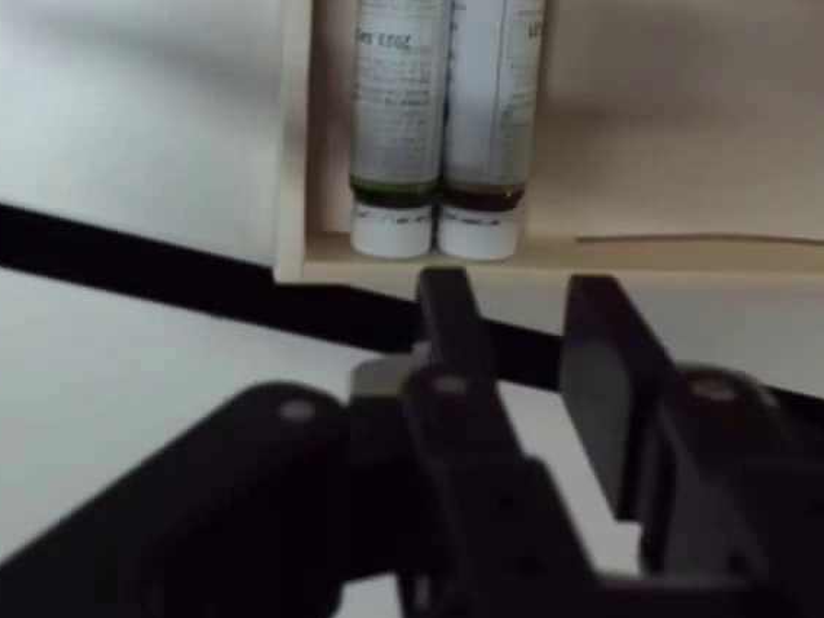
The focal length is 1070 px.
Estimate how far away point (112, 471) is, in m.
0.313
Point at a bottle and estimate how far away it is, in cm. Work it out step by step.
Position in the image: (497, 10)
Edge pixels: (447, 103), (534, 108)
Apparent size = √((534 − 447)² + (108 − 103)²) = 87 px
True size ≈ 2.3 cm
Distance = focal length × true size ÷ apparent size = 1070 × 2.3 ÷ 87 = 28.3 cm
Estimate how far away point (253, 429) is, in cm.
11.6
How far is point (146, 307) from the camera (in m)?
0.298
